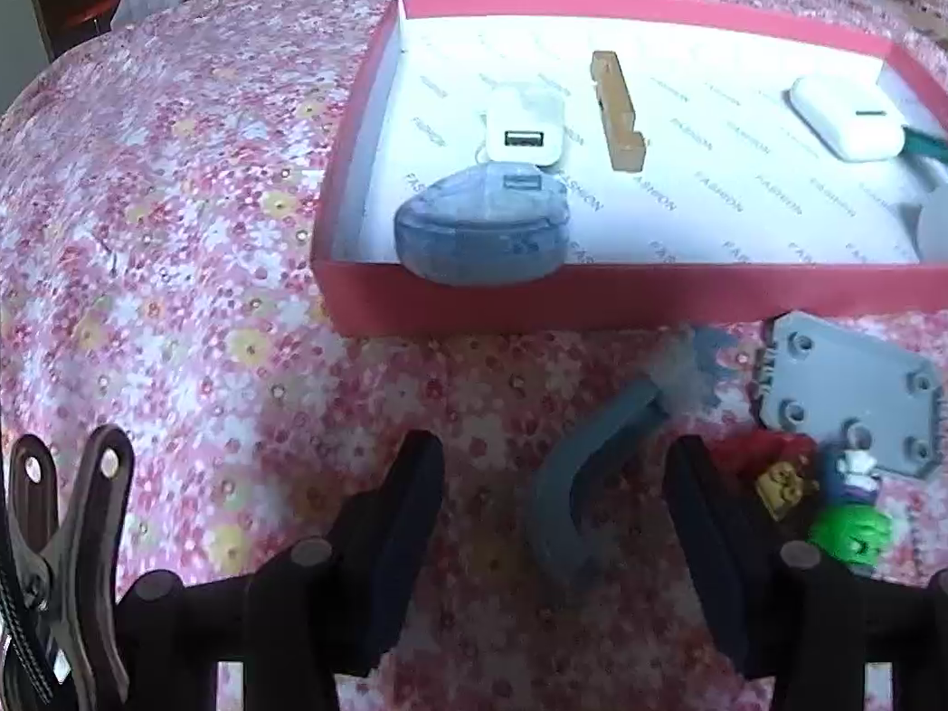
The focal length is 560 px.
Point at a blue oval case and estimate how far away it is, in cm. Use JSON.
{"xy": [484, 229], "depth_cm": 11.5}
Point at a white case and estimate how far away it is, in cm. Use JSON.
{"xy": [846, 116], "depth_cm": 21.1}
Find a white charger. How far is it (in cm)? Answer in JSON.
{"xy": [525, 129], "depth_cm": 17.3}
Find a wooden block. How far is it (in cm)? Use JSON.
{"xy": [620, 120], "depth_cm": 20.4}
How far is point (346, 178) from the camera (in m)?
0.163
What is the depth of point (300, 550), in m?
0.073
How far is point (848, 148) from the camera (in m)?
0.213
